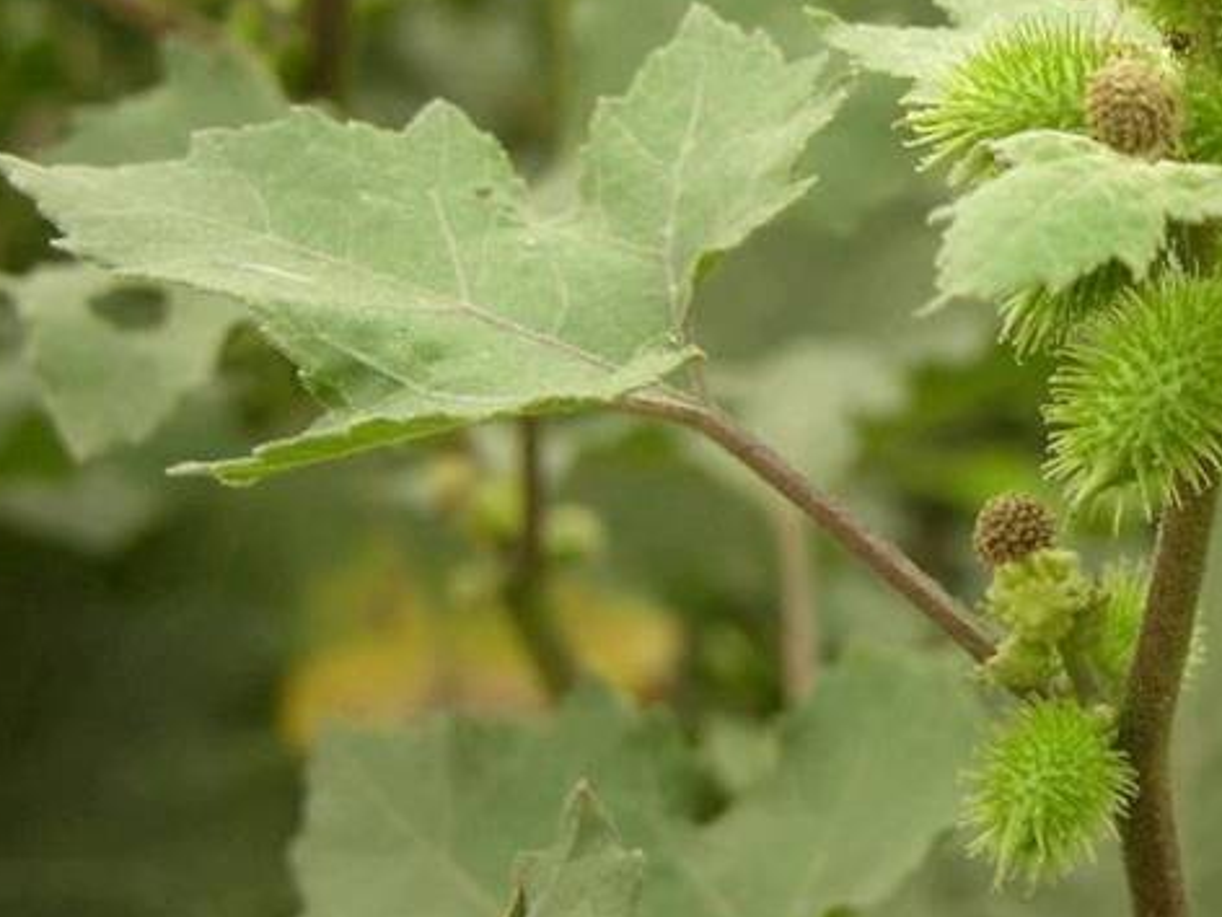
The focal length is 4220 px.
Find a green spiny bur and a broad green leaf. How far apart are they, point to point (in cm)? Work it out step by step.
Green spiny bur: pixel (1047, 791), depth ≈ 34.2 cm
Broad green leaf: pixel (459, 242), depth ≈ 37.5 cm
Difference in the image plane ≈ 6.8 cm
Depth difference = 37.5 - 34.2 = 3.3 cm
Total distance = sqrt(difference in the image plane^2 + depth difference^2) = sqrt(6.8^2 + 3.3^2) = 7.6 cm
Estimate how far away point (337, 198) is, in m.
0.373
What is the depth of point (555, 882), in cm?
35.8
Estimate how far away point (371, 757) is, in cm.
45.3
